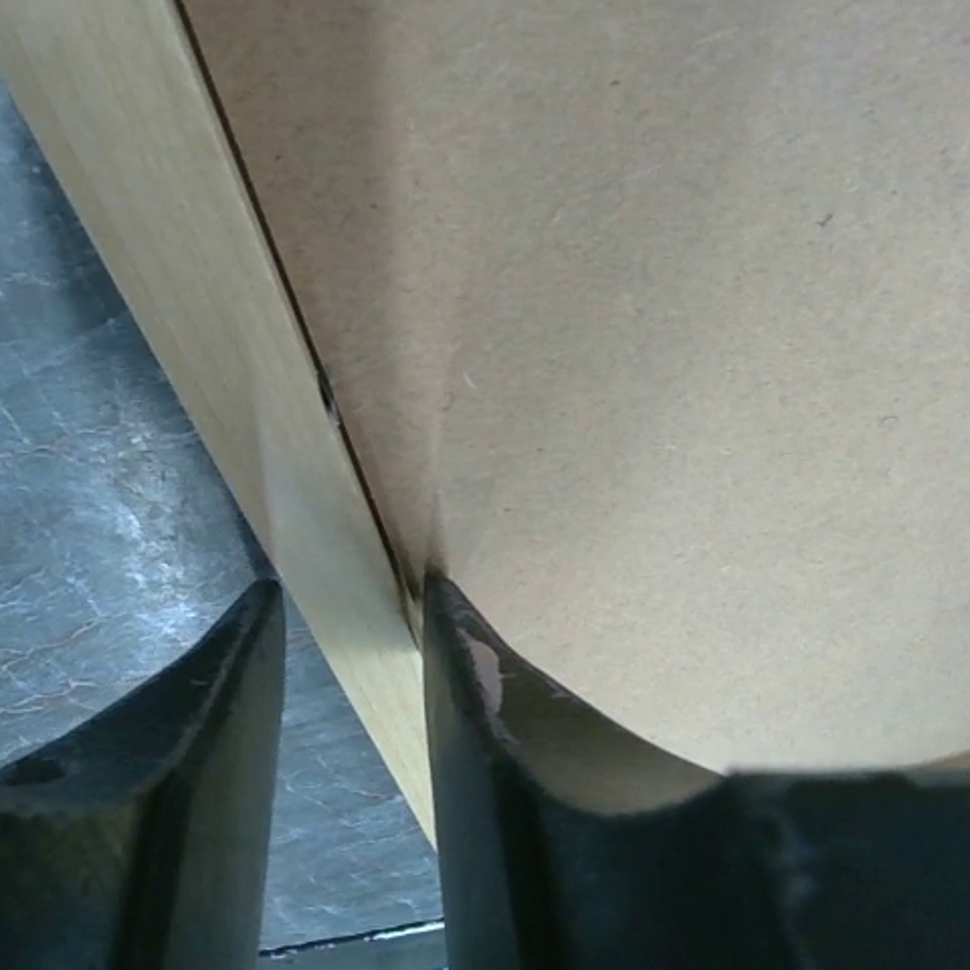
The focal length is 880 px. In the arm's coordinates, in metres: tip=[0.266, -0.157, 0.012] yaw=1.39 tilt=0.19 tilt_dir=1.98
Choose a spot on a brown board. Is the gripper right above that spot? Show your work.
Brown board: at (742, 263)
Where the gripper would land: (350, 596)
Offset right in the image ≈ 0.052 m
Offset up in the image ≈ 0.059 m
Image right, in the arm's axes = (cos(yaw), sin(yaw)) = (cos(1.39), sin(1.39)) = (0.180, 0.984)
Image up, in the arm's axes = (-sin(yaw), cos(yaw)) = (-0.984, 0.180)
Move = offset right × image right + offset up × image up = 0.052 × (0.180, 0.984) + 0.059 × (-0.984, 0.180) = (-0.049, 0.062) m
Goal = tip + move = (0.266, -0.157) + (-0.049, 0.062) = (0.217, -0.095) m
Length of the move = √((-0.049)² + 0.062²) = 0.079 m
Lined up (within 0.02 m)? 0.079 ≥ 0.02, so no
